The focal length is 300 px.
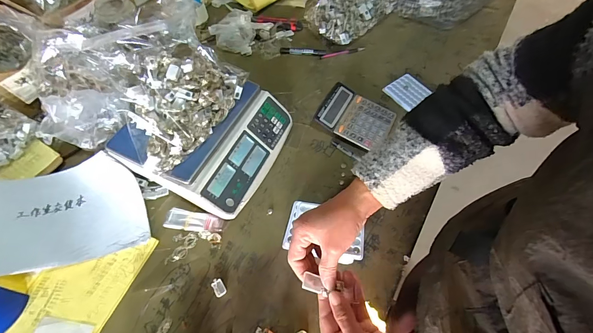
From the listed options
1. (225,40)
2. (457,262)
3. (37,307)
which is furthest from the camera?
(225,40)

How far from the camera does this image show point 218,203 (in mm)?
569

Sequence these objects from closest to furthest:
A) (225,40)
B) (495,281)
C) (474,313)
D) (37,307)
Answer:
(495,281)
(474,313)
(37,307)
(225,40)

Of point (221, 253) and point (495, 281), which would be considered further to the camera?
point (221, 253)

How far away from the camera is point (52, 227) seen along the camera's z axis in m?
0.57

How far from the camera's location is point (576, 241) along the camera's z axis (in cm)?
16.0

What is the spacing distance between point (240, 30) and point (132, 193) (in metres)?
0.51

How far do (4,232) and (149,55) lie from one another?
0.41m

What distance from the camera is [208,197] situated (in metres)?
0.56

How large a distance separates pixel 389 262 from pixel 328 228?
0.923 ft

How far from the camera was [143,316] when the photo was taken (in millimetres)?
521

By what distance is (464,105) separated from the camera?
1.163 feet

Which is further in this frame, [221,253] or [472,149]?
[221,253]

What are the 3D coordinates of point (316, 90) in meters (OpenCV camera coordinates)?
(0.050, -0.195, 0.773)

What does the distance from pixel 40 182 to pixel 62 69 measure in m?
0.23

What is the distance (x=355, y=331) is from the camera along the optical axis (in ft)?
1.07

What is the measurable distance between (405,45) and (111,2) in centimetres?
79.4

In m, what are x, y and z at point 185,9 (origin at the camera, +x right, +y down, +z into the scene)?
(-0.329, -0.465, 0.889)

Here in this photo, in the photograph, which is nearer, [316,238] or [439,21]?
[316,238]

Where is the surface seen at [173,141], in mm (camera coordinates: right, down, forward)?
(-213, -43, 523)

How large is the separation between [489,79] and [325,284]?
310 millimetres

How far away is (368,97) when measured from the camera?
2.515 ft

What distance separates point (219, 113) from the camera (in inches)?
22.78
